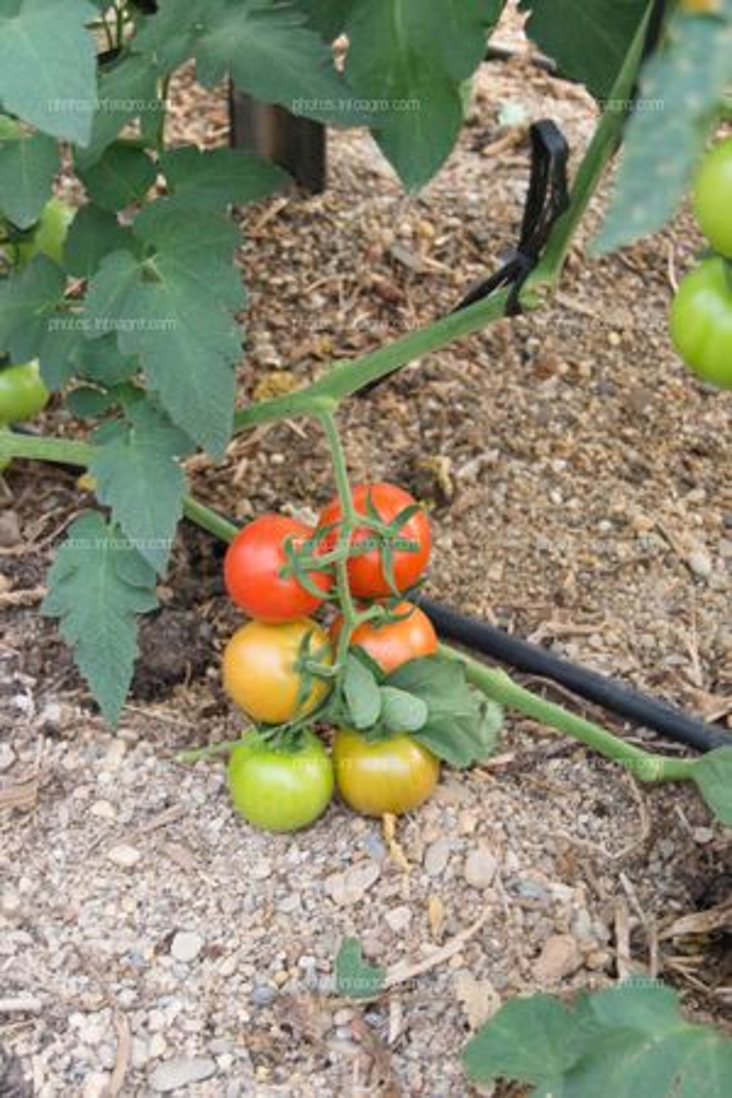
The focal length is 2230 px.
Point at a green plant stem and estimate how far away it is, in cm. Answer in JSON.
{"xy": [569, 723], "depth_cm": 120.4}
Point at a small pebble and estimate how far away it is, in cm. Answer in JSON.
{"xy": [181, 1072], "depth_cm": 109.3}
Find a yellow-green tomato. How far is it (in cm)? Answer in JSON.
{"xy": [274, 669], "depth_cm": 115.9}
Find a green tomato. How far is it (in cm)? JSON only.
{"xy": [281, 782], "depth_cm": 114.4}
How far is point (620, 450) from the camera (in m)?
1.416
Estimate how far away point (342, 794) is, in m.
1.194
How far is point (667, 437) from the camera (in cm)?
142.8
